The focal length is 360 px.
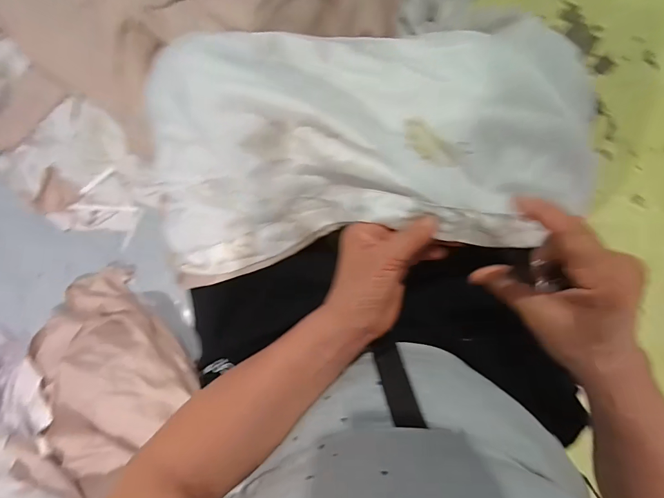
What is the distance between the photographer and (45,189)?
2.518 ft

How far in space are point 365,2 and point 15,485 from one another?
3.790 ft

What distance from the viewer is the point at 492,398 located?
325 mm

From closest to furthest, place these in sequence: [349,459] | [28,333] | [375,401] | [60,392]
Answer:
[349,459] → [375,401] → [60,392] → [28,333]

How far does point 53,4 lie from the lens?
0.647 meters

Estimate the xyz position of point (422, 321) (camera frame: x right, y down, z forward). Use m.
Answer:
(0.095, 0.077, 0.380)

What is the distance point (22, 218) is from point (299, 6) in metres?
0.761

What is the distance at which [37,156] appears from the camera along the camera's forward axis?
757 millimetres

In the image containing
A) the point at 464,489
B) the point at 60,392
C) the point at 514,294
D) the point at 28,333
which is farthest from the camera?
the point at 28,333

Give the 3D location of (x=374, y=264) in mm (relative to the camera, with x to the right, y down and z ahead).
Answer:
(33, 12, 281)

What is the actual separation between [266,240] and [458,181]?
0.571 feet

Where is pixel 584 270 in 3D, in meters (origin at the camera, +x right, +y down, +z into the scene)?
(0.160, 0.014, 0.231)

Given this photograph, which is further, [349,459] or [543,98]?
[543,98]

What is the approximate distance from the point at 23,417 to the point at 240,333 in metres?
0.767

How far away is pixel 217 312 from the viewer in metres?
0.334

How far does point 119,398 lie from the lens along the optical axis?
71.8 cm

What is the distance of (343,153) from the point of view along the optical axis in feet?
0.996

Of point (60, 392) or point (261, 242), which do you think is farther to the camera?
point (60, 392)

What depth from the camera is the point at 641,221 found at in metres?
0.766

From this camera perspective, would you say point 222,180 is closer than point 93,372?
Yes

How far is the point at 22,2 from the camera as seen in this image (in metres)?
0.656

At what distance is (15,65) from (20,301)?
0.521 m

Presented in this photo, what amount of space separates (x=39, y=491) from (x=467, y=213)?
3.073 feet
